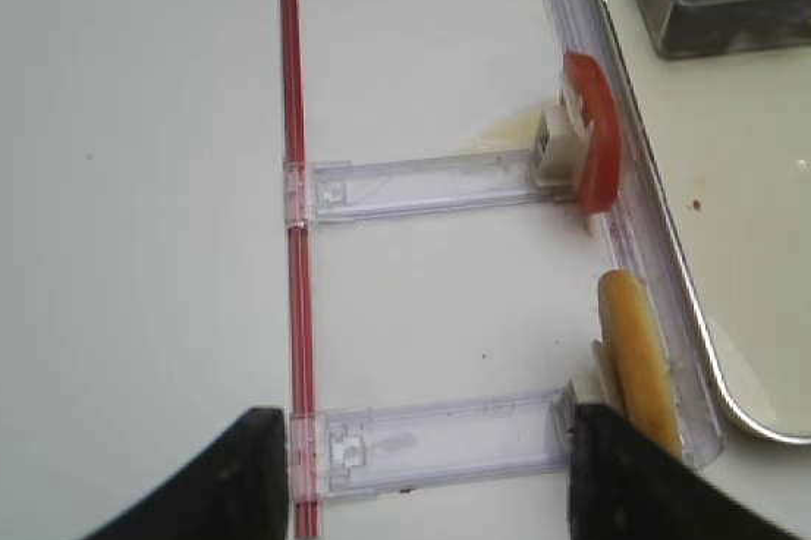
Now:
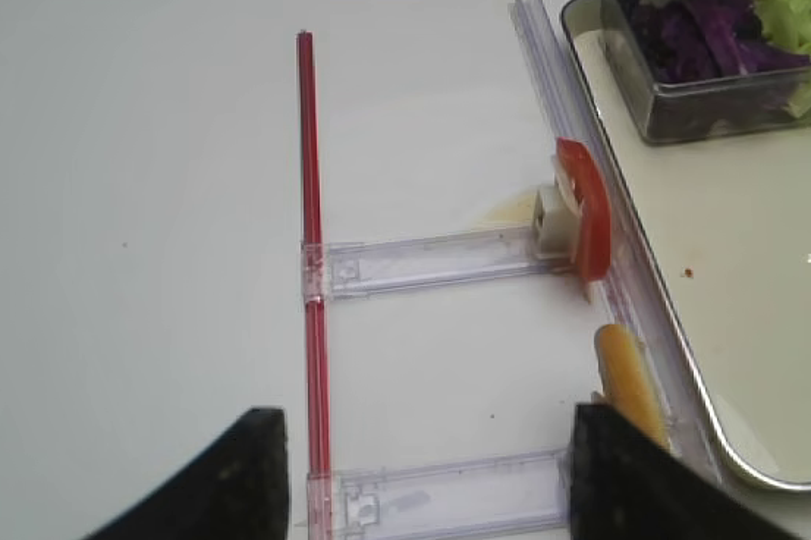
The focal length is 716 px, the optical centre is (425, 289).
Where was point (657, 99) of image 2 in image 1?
[677, 7]
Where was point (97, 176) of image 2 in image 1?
[55, 77]
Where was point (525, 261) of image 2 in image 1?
[524, 189]
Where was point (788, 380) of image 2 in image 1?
[793, 324]
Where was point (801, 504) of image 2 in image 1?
[799, 455]
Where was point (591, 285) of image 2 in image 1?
[594, 217]
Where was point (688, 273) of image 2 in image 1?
[696, 205]
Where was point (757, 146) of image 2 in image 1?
[779, 63]
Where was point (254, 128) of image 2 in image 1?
[229, 25]
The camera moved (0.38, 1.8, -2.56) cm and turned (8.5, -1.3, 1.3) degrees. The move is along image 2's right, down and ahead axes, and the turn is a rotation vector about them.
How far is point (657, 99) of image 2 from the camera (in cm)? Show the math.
Match in image 1: (677, 7)
Lens distortion: small
With the camera's turn undone = (677, 7) rotated by (-8.5, 1.3, -1.3) degrees = (678, 117)
Shift in x = 678 - 657 = 21 px
Pixels from centre = 678 - 425 = 253 px
Depth = (focal length * move right - pixels from centre * move ahead) / shift = (716 * 0.38 - 253 * (-2.56)) / 21 = (272.08 - (-647.68)) / 21 = 919.76 / 21 = 43.8 cm
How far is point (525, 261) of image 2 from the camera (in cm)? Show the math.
Match in image 1: (524, 189)
Lens distortion: small
With the camera's turn undone = (524, 189) rotated by (-8.5, 1.3, -1.3) degrees = (539, 293)
Shift in y = 293 - 261 = 32 px
Pixels from centre = 293 - 289 = 4 px
Depth = (focal length * move down - pixels from centre * move ahead) / shift = (716 * 1.8 - 4 * (-2.56)) / 32 = (1288.8 - (-10.24)) / 32 = 1299.04 / 32 = 40.6 cm
